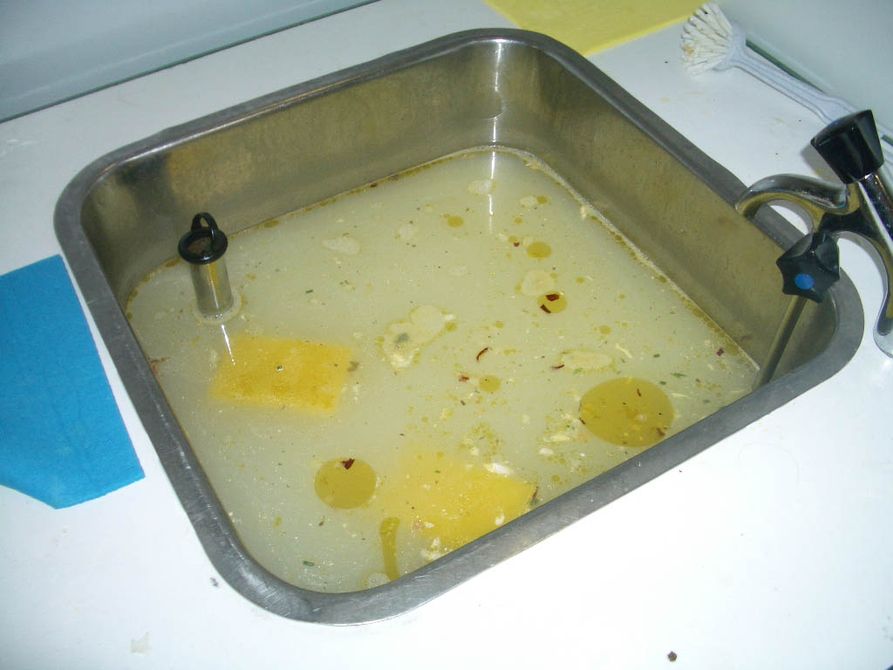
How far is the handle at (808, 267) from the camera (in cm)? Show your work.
Edge pixels: (818, 232), (818, 303)
True span ≈ 4.5 cm
Span in the image = 303 - 232 = 71 px
Focal length ≈ 900 px
Distance = focal length · true span / span in the image = 900 · 4.5 / 71 = 57.0 cm
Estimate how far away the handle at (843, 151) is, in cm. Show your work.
Edge pixels: (811, 145), (873, 114)
True span ≈ 4.2 cm
Span in the image = √((873 - 811)² + (145 - 114)²) = 69 px
Distance = focal length · true span / span in the image = 900 · 4.2 / 69 = 54.8 cm
